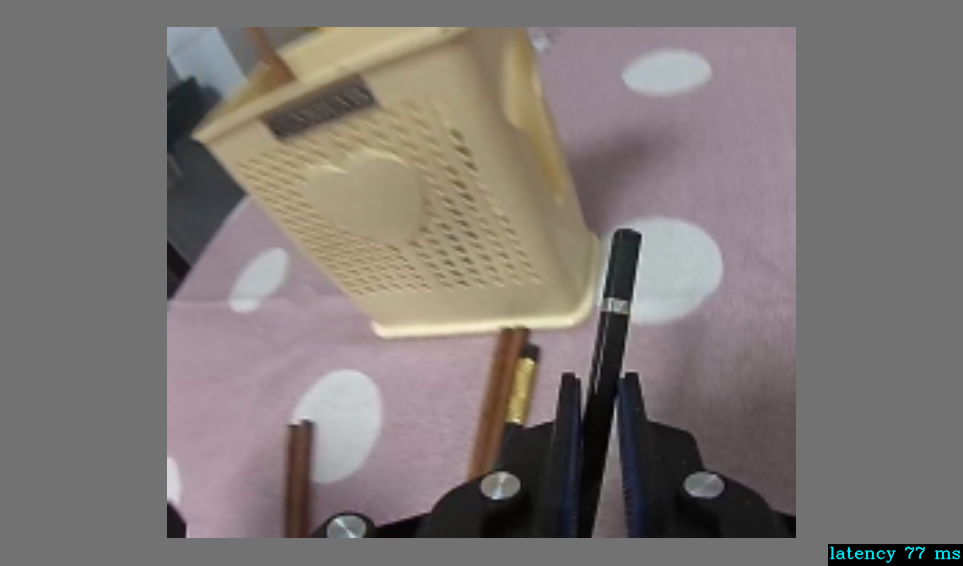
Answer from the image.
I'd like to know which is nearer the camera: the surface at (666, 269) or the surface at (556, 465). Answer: Between the surface at (666, 269) and the surface at (556, 465), the one closer to the camera is the surface at (556, 465).
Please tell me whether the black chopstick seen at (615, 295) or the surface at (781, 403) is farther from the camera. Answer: Out of the black chopstick seen at (615, 295) and the surface at (781, 403), the one further from the camera is the surface at (781, 403).
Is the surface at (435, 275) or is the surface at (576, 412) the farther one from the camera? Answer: In this photo, of the surface at (435, 275) and the surface at (576, 412), the more distant one is the surface at (435, 275).
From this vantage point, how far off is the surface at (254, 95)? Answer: The distance from the camera to the surface at (254, 95) is 220 mm.
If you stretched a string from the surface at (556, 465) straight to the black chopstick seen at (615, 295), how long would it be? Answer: Going straight from the surface at (556, 465) to the black chopstick seen at (615, 295) covers 57 mm.
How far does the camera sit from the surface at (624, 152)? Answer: The surface at (624, 152) sits 309 mm from the camera.
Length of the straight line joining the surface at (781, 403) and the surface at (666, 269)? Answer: The estimated distance from the surface at (666, 269) to the surface at (781, 403) is 91 mm.
